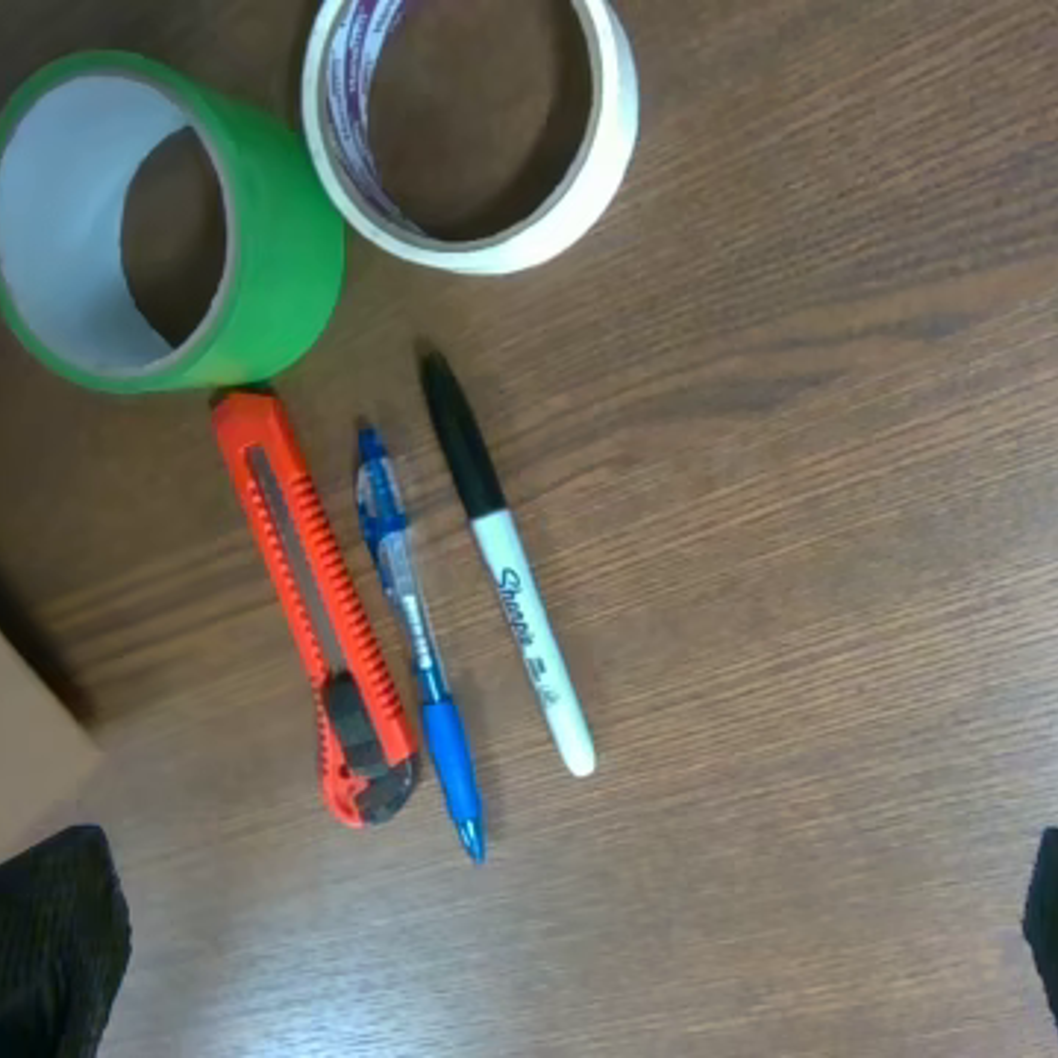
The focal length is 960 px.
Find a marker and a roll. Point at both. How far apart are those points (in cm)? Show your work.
Marker: at (465, 454), depth ≈ 28.9 cm
Roll: at (107, 101), depth ≈ 26.8 cm
Difference in the image plane ≈ 14.0 cm
Depth difference = 28.9 − 26.8 = 2.1 cm
Distance = √(difference in the image plane² + depth difference²) = √(14.0² + 2.1²) = 14.2 cm
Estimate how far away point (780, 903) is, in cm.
29.6
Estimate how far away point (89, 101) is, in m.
0.265
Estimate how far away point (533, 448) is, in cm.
29.1
